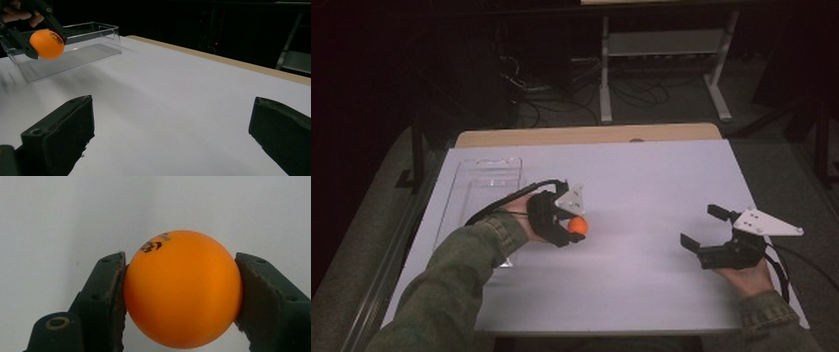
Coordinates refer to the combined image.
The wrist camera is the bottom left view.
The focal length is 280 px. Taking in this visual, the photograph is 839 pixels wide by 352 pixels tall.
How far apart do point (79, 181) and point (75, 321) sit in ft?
0.663

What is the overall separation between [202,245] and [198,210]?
0.140m

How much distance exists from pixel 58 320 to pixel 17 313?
0.617 ft

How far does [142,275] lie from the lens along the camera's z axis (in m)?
0.078

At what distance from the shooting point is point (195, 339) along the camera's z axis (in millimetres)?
78

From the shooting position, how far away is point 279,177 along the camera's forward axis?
207mm

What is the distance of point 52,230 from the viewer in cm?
23.7

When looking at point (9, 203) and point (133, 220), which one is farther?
point (9, 203)

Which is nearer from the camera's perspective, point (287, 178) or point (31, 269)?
point (287, 178)

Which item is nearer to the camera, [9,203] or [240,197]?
[240,197]

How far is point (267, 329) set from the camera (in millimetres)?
69

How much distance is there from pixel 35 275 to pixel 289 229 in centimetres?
20.1

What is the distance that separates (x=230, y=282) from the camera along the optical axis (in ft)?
0.257

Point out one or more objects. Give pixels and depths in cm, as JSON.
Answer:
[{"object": "orange ball", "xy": [182, 290], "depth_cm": 7.4}]

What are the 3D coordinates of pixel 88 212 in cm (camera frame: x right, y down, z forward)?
(-5.6, -4.3, 23.4)

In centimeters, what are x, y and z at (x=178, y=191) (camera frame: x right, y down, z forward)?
(1.8, -5.7, 22.1)

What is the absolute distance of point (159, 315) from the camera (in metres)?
0.076

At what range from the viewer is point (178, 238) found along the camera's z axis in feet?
0.271
